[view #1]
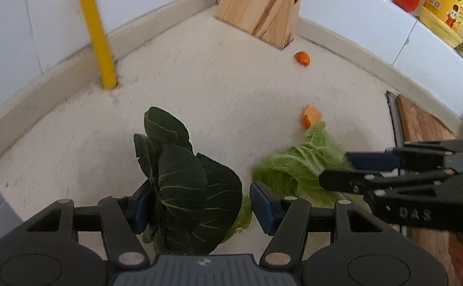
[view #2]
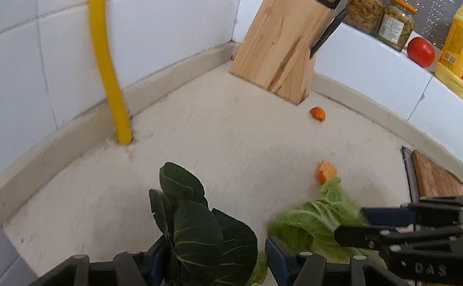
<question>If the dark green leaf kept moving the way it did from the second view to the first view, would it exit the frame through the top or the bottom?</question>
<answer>The top.</answer>
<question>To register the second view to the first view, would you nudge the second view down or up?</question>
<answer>Up.</answer>
